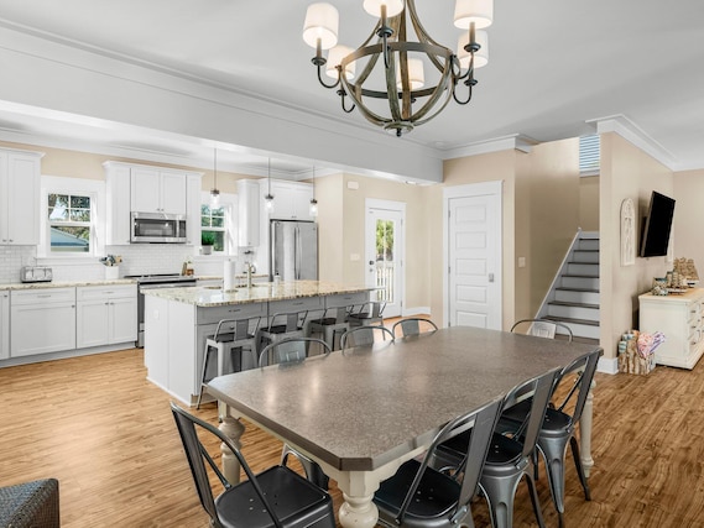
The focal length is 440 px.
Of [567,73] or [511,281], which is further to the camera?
[511,281]

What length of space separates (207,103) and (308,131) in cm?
106

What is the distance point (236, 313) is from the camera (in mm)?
4040

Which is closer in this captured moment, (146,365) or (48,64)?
(48,64)

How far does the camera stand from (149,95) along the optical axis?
3.41m

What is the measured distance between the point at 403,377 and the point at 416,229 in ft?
21.9

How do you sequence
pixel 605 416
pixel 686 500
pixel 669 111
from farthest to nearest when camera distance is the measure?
pixel 669 111, pixel 605 416, pixel 686 500

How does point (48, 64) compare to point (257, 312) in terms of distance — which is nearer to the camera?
point (48, 64)

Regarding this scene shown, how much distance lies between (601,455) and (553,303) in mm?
3516

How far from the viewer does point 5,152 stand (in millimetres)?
5136

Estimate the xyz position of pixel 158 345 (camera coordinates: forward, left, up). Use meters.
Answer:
(4.34, 1.86, -0.79)

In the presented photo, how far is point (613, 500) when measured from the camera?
7.75 feet

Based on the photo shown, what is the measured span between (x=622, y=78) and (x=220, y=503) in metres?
4.08

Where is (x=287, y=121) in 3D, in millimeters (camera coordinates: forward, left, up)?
(4251, 613, 1365)

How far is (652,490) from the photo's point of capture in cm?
245

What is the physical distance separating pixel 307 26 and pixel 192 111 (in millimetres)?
2065

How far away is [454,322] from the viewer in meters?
5.99

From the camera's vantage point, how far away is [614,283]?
470 cm

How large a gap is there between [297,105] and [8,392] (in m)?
3.81

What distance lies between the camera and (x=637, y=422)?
3411mm

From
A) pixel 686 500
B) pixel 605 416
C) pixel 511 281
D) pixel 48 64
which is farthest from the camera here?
pixel 511 281

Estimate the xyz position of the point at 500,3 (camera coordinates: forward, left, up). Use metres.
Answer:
(2.47, -0.84, 1.48)

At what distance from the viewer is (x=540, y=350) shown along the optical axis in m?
2.60
